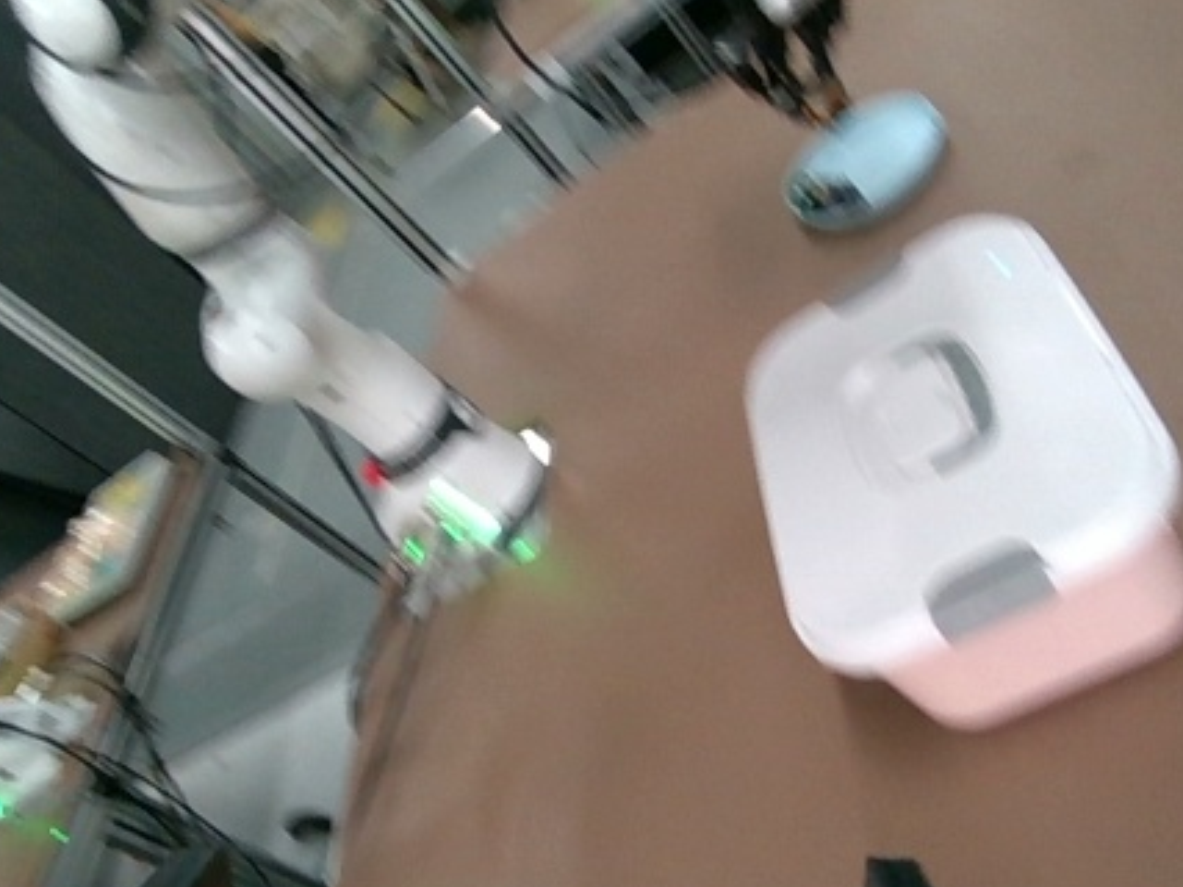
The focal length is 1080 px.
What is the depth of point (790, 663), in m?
0.856
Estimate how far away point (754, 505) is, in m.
0.996
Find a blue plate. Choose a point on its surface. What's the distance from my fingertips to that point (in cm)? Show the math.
Where the fingertips would meet: at (559, 880), depth ≈ 16.4 cm
Blue plate: at (871, 162), depth ≈ 120.3 cm
Forward = object depth - fingertip depth = 120.3 - 16.4 = 103.9 cm
Right of the fingertips ≈ 28.2 cm
Down from the fingertips ≈ -42.8 cm
Straight-line distance = √(forward² + right² + down²) = √(103.9² + 28.2² + (-42.8)²) = 115.9 cm
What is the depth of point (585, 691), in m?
0.992
